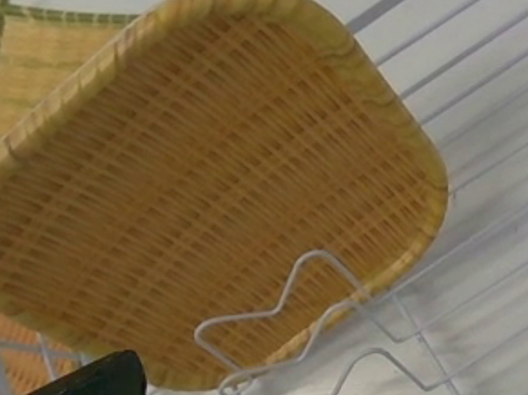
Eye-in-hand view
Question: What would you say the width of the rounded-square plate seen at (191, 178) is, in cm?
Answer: roughly 19.3 cm

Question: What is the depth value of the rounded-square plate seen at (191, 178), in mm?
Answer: roughly 306 mm

